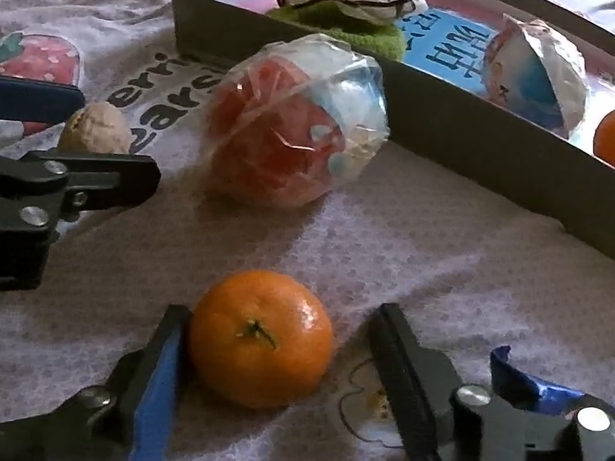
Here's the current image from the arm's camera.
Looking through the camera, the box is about 13 centimetres away.
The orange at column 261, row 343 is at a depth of 10 centimetres.
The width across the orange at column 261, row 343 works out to 4 centimetres.
